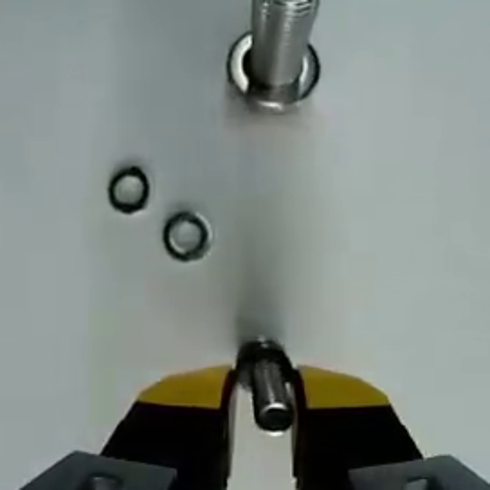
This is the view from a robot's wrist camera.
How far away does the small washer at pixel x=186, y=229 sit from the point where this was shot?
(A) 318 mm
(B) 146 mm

(B)

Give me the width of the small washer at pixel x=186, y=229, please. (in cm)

1.9 cm

